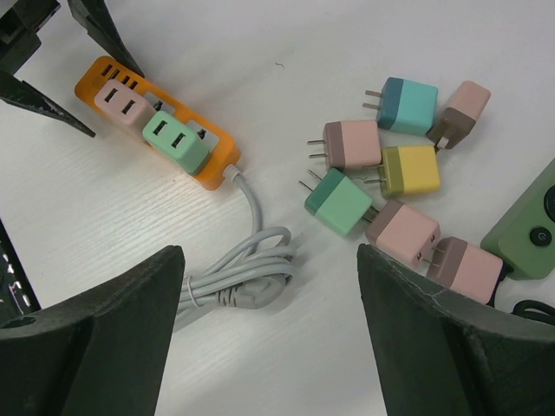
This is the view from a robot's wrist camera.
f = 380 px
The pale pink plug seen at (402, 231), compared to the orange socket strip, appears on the right side in the image.
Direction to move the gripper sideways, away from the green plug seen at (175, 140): right.
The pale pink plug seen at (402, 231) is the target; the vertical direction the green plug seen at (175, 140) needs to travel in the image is down.
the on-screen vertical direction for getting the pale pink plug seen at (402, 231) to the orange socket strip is up
